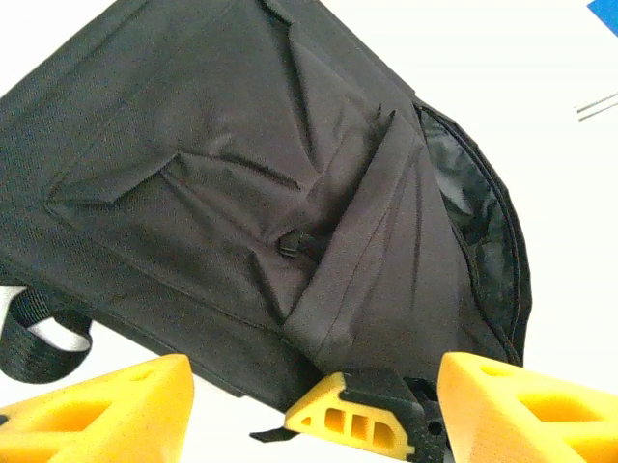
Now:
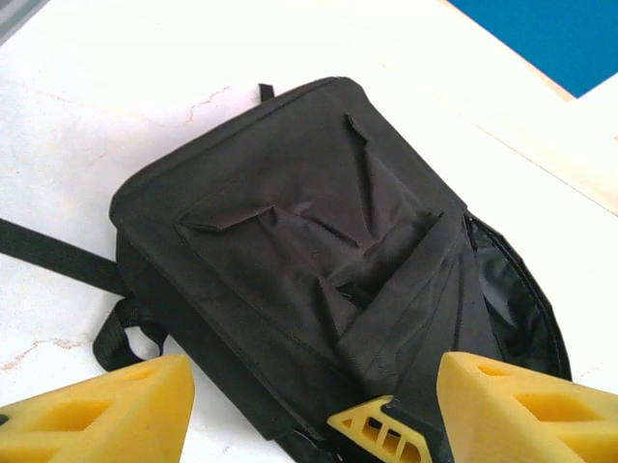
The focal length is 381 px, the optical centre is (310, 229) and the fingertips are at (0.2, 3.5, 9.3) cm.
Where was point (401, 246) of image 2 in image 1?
[350, 167]
